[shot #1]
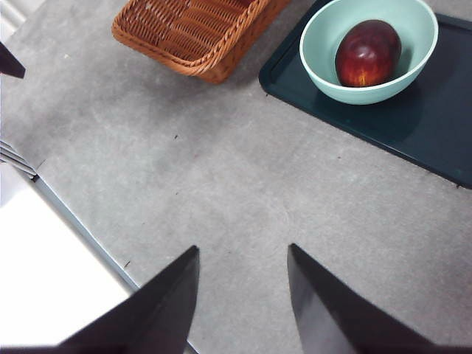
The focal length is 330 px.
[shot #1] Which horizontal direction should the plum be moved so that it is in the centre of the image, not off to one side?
left

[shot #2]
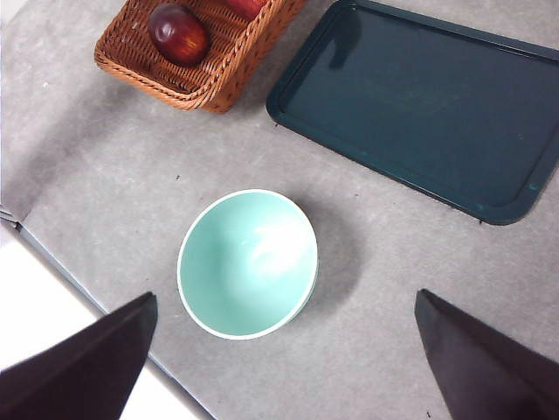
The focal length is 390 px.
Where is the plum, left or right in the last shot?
left

